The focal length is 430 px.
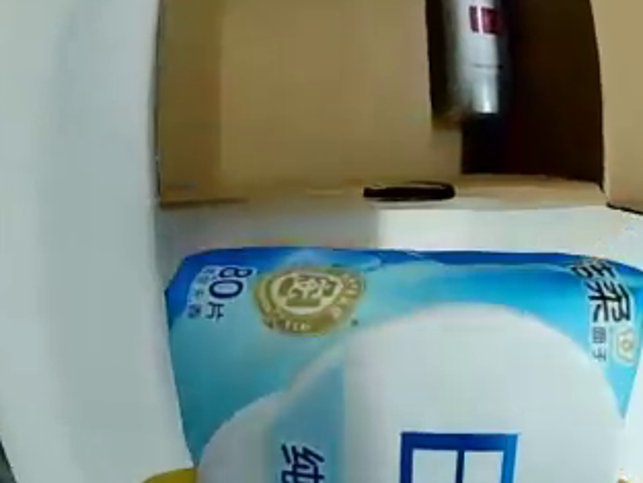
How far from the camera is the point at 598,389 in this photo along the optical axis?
0.177 ft

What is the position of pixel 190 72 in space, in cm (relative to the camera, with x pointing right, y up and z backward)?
(-5.4, 6.8, -15.9)

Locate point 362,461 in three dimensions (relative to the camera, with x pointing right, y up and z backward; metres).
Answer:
(0.006, -0.034, -0.060)

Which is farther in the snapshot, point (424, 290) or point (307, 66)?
point (307, 66)

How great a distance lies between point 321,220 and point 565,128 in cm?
12.3

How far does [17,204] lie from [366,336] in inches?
9.48

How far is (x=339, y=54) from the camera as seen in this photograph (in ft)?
0.683

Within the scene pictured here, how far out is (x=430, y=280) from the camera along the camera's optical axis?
0.068 metres

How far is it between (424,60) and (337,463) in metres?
0.203

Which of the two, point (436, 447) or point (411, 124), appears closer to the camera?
point (436, 447)

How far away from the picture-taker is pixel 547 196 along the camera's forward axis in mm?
128

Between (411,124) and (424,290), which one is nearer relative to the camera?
(424,290)

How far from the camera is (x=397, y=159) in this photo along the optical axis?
0.213m

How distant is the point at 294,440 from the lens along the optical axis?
0.063 metres

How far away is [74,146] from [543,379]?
24.1 cm

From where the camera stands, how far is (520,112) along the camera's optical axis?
17.9 cm

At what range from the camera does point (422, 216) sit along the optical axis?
8.57 inches

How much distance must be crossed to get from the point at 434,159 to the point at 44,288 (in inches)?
9.02

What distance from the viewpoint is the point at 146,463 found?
0.733 feet

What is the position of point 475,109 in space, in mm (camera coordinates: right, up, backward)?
(69, 62, -184)
